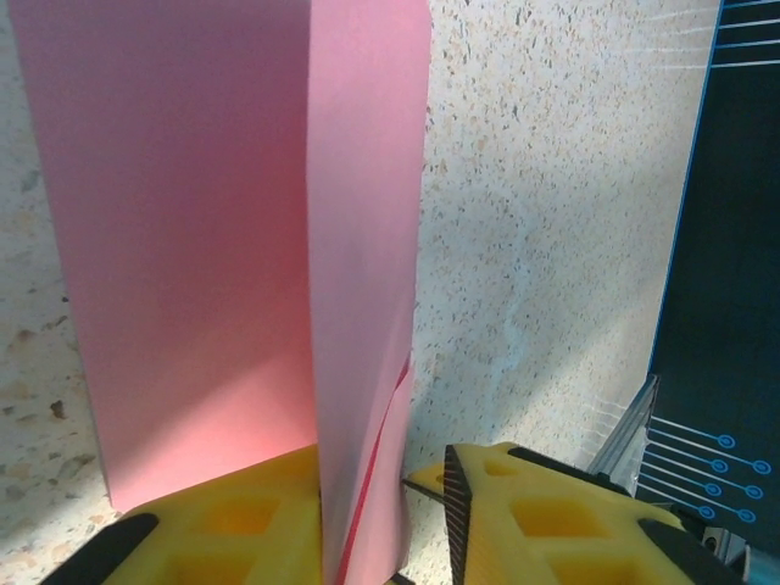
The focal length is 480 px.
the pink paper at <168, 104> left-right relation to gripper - left
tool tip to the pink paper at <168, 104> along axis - 22mm
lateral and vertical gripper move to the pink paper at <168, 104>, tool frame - 41mm to the left and 64mm up
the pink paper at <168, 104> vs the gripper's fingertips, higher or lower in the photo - higher
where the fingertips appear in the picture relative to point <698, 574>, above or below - above
